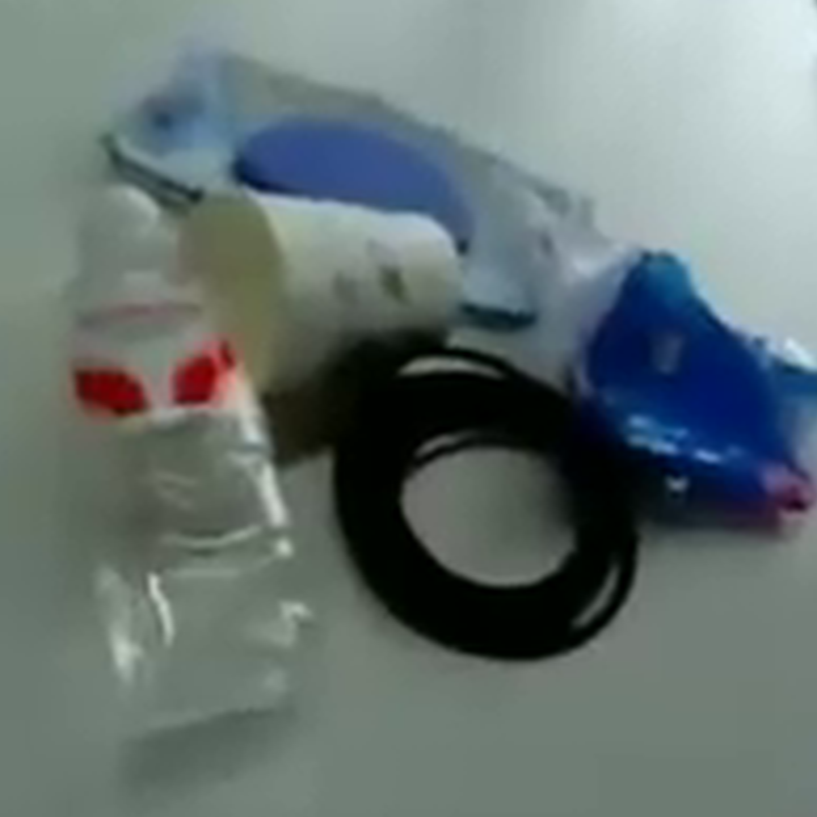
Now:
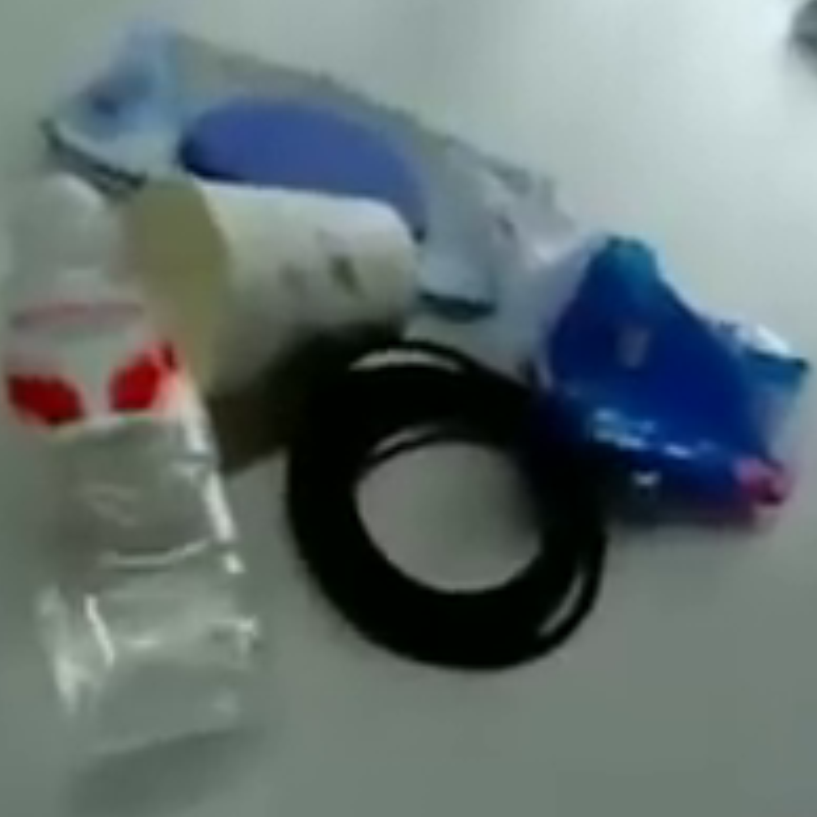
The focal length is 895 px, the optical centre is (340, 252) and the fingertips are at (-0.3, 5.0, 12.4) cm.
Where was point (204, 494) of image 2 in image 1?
[259, 483]
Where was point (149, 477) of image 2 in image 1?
[207, 466]
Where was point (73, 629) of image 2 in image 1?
[134, 607]
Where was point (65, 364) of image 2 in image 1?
[130, 360]
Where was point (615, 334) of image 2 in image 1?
[650, 342]
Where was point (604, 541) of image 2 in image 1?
[636, 539]
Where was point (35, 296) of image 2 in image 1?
[101, 298]
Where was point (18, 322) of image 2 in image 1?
[85, 322]
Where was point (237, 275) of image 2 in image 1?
[292, 283]
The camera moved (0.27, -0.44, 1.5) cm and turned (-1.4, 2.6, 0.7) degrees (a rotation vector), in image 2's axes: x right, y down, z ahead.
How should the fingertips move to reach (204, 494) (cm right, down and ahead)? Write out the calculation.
Same point in image 1: (259, 483)
Lens distortion: too large to triangulate
Depth ≈ 20.4 cm
Right of the camera ≈ -3.2 cm
Down from the camera ≈ 5.7 cm
Offset = (right, down, depth) - fingertips = (-3.2, 5.7, 20.4) - (-0.3, 5.0, 12.4) = (-2.9, 0.7, 8.0) cm
Would closing now pinch that exact spot? no
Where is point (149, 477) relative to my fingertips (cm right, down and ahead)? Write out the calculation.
Same point in image 1: (207, 466)
Lens distortion: too large to triangulate
Depth ≈ 20.0 cm
Right of the camera ≈ -4.4 cm
Down from the camera ≈ 5.2 cm
Offset = (right, down, depth) - fingertips = (-4.4, 5.2, 20.0) - (-0.3, 5.0, 12.4) = (-4.1, 0.2, 7.6) cm
Would closing now pinch that exact spot? no
